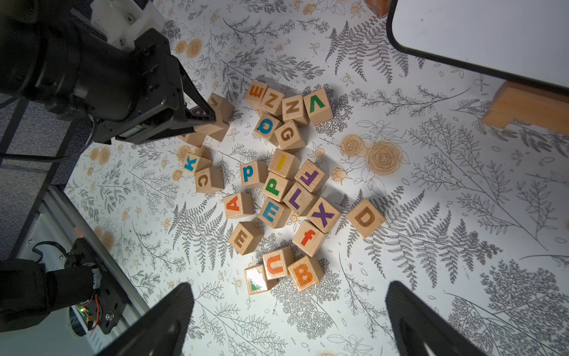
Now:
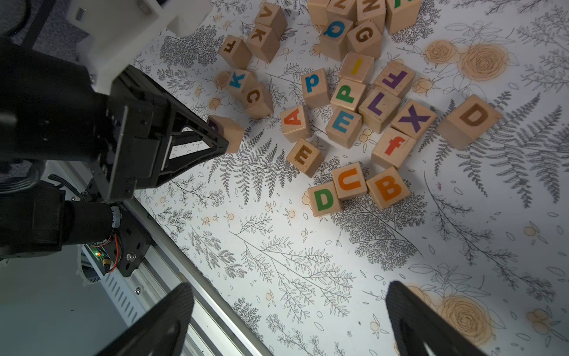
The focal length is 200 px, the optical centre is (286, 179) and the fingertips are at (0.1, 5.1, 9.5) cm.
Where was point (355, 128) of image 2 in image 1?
[280, 217]
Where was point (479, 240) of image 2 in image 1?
[379, 316]
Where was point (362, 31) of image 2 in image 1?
[286, 131]
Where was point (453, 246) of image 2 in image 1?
[360, 320]
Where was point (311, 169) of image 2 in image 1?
[250, 248]
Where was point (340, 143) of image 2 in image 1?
[271, 227]
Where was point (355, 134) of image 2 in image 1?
[283, 219]
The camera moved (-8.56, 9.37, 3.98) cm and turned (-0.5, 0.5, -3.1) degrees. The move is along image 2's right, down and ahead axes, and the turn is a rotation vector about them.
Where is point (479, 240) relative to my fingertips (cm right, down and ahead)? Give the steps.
Same point in image 1: (379, 316)
Lens distortion: small
Without the rotation = (379, 316) rotated by (0.5, -0.5, 3.1) degrees = (369, 318)
Shift in x = 369 - 479 = -110 px
Pixels from centre = 369 - 286 = 83 px
Depth = (focal length * move right - pixels from centre * move ahead) / shift = (200 * (-8.56) - 83 * 3.98) / (-110) = (-1712 - 330.34) / (-110) = -2042.34 / (-110) = 18.6 cm
Right of the camera ~ 18.0 cm
Down from the camera ~ 5.3 cm
From the fingertips = (right, down, depth) - fingertips = (18.0, 5.3, 18.6) - (0.1, 5.1, 9.5) = (17.9, 0.2, 9.1) cm
Would the fingertips close on that exact spot? no
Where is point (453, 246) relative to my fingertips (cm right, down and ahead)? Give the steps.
Same point in image 1: (360, 320)
Lens distortion: small
Without the rotation = (360, 320) rotated by (0.5, -0.5, 3.1) degrees = (350, 321)
Shift in x = 350 - 453 = -103 px
Pixels from centre = 350 - 286 = 64 px
Depth = (focal length * move right - pixels from centre * move ahead) / shift = (200 * (-8.56) - 64 * 3.98) / (-103) = (-1712 - 254.72) / (-103) = -1966.72 / (-103) = 19.1 cm
Right of the camera ~ 16.0 cm
Down from the camera ~ 5.9 cm
From the fingertips = (right, down, depth) - fingertips = (16.0, 5.9, 19.1) - (0.1, 5.1, 9.5) = (15.9, 0.8, 9.6) cm
Would the fingertips close on that exact spot? no
